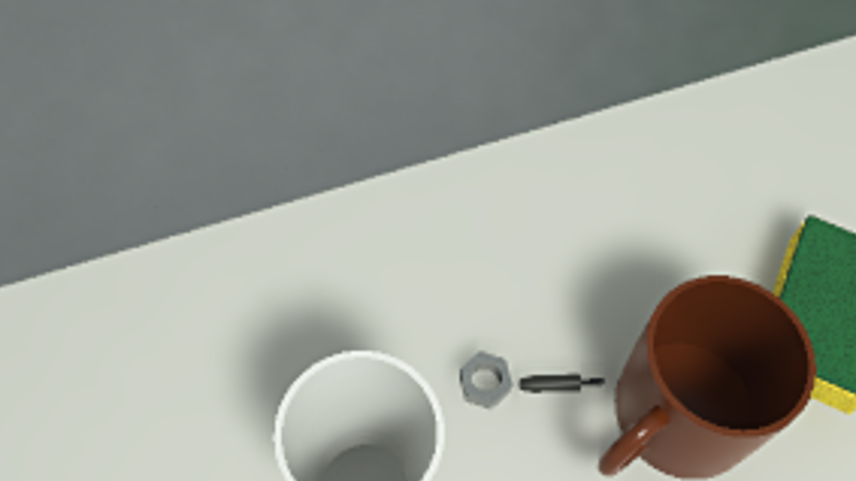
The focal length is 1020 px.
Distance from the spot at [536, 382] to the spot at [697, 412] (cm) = 9
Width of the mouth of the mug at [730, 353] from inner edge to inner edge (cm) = 7
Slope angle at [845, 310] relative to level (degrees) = 0
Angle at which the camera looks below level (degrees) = 64
